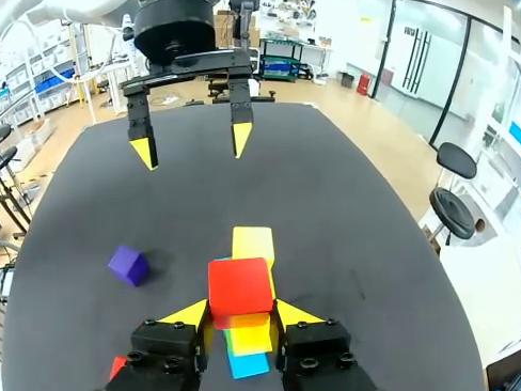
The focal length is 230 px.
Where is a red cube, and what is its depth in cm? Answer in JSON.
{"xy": [240, 292], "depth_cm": 10.0}
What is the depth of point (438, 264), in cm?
26.3
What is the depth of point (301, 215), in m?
0.310
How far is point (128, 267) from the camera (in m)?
0.207
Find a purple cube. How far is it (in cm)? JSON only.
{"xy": [129, 266], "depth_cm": 20.8}
